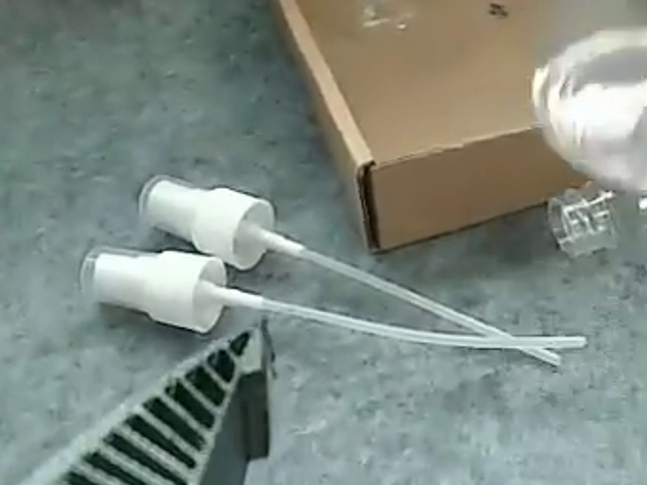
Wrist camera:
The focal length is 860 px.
Between the spot at pixel (219, 78) and the box at (446, 196), the one closer to the camera is the box at (446, 196).
distance from the box at (446, 196) to the spot at pixel (259, 48) is roughly 4.8 inches
As far as I can tell, the spot at pixel (373, 19) is 13.2 inches from the camera.
